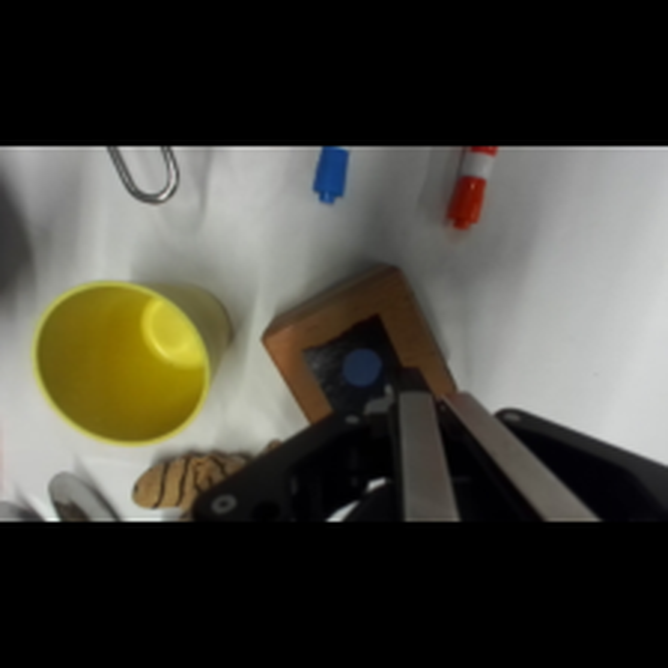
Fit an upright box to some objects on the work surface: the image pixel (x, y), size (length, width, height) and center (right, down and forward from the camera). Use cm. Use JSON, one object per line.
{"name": "yellow cup", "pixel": [132, 365], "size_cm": [8.0, 7.6, 7.8], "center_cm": [-10.0, 0.6, 20.6]}

